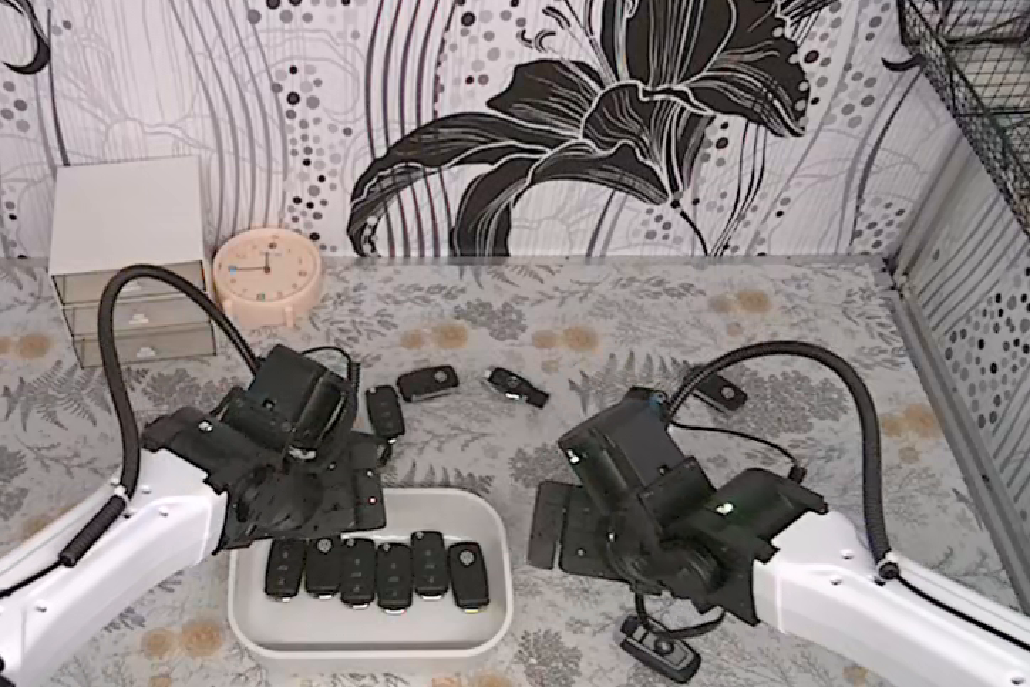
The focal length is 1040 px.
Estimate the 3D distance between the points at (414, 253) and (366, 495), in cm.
52.2
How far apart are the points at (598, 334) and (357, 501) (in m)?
0.476
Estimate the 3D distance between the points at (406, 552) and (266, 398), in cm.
34.6
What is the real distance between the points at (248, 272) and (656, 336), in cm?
46.9
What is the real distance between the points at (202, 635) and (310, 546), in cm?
12.6
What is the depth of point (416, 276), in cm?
123.3
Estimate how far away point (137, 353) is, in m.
1.108
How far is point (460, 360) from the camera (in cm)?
115.0
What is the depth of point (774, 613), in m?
0.577
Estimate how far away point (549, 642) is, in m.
0.935
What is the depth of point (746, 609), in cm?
59.4
